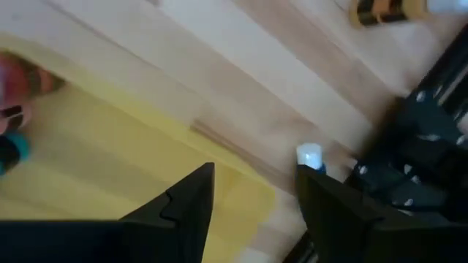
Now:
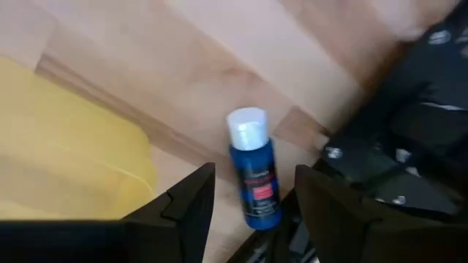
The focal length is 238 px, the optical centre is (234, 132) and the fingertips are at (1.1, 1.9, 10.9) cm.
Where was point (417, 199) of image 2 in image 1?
[421, 200]
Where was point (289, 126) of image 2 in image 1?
[331, 153]
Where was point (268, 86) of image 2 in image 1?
[317, 129]
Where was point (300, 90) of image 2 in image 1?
[337, 130]
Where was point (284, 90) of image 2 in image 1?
[327, 131]
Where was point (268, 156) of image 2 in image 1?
[323, 173]
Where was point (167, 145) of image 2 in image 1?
[257, 169]
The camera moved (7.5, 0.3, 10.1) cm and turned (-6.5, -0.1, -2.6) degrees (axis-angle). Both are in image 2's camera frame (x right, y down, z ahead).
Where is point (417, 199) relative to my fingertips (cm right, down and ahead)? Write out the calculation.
In image 1: (421, 200)
Lens distortion: small
Corrected for the turn = (421, 200) rotated by (6.5, 0.1, 2.6) degrees = (414, 180)
Disparity in y = 180 - 199 = -19 px
Pixels from centre = 180 - 132 = 48 px
Depth = (focal length * move down - pixels from centre * move ahead) / disparity = (238 * 0.3 - 48 * 10.1) / (-19) = (71.4 - 484.8) / (-19) = -413.4 / (-19) = 21.8 cm
Right of the camera ≈ 17.1 cm
Down from the camera ≈ 6.2 cm
Offset = (right, down, depth) - fingertips = (17.1, 6.2, 21.8) - (1.1, 1.9, 10.9) = (16.0, 4.3, 10.9) cm
Between the fingers? no
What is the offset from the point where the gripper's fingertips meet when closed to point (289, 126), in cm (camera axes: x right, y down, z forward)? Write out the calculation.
In image 1: (331, 153)
Lens distortion: small
Corrected for the turn = (331, 153) rotated by (6.5, 0.1, 2.6) degrees = (331, 130)
Disparity in x = 331 - 289 = 42 px
Pixels from centre = 331 - 234 = 97 px
Depth = (focal length * move right - pixels from centre * move ahead) / disparity = (238 * 7.5 - 97 * 10.1) / 42 = (1785 - 979.7) / 42 = 805.3 / 42 = 19.2 cm
Right of the camera = (x - centre x) * depth / focal length = (289 - 234) * 19.2 / 238 = 4.4 cm
Down from the camera = (y - centre y) * depth / focal length = (126 - 132) * 19.2 / 238 = -0.5 cm
Offset = (right, down, depth) - fingertips = (4.4, -0.5, 19.2) - (1.1, 1.9, 10.9) = (3.3, -2.4, 8.3) cm
Between the fingers? no
